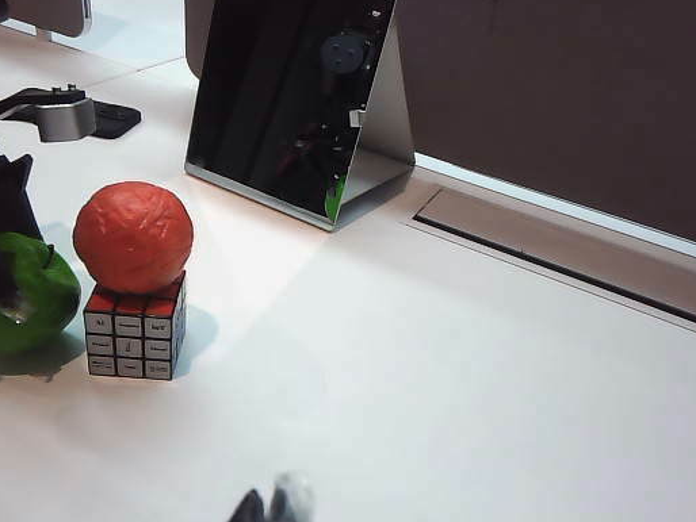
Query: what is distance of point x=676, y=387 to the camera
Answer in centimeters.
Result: Point x=676, y=387 sits about 51.2 cm away.
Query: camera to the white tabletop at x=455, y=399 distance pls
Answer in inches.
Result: About 18.2 in from the camera.
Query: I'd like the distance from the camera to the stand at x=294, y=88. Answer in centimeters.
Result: 62.0 cm.
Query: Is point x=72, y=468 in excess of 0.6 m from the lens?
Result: no
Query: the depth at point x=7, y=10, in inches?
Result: It's roughly 15.3 in from the lens.
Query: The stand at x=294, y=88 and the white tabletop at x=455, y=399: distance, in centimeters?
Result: Just about 34.6 cm.
